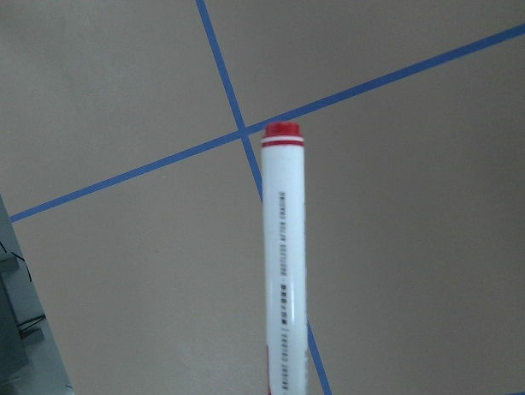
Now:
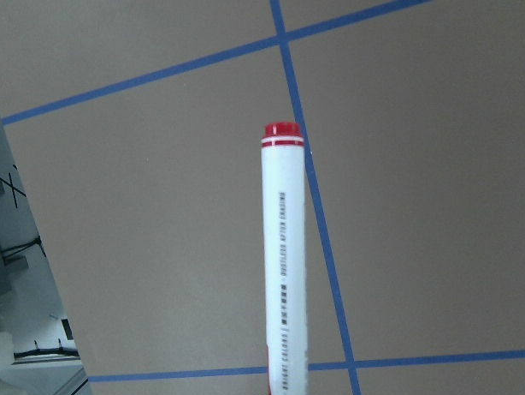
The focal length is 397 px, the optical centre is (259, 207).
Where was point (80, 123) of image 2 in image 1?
[77, 216]
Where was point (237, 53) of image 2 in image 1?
[206, 148]
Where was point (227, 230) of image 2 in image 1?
[212, 301]
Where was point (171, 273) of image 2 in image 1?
[166, 346]
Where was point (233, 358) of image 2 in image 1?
out of view
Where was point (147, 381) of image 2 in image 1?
out of view
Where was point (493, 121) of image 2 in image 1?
[433, 188]
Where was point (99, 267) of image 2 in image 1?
[101, 344]
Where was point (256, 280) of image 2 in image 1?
[243, 347]
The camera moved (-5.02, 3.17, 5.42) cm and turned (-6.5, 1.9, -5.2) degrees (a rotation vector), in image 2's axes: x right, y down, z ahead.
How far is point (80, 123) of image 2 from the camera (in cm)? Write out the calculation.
In image 1: (77, 216)
Lens distortion: small
With the camera's turn undone = (77, 216) rotated by (6.5, -1.9, 5.2) degrees = (62, 153)
Disparity in y = 153 - 123 = 30 px
Pixels from centre = 153 - 207 = -54 px
Depth = (focal length * move down - pixels from centre * move ahead) / disparity = (397 * 3.17 - (-54) * 5.42) / 30 = (1258.49 - (-292.68)) / 30 = 1551.17 / 30 = 51.7 cm
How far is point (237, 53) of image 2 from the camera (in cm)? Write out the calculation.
In image 1: (206, 148)
Lens distortion: small
With the camera's turn undone = (206, 148) rotated by (6.5, -1.9, 5.2) degrees = (199, 95)
Disparity in y = 95 - 53 = 42 px
Pixels from centre = 95 - 207 = -112 px
Depth = (focal length * move down - pixels from centre * move ahead) / disparity = (397 * 3.17 - (-112) * 5.42) / 42 = (1258.49 - (-607.04)) / 42 = 1865.53 / 42 = 44.4 cm
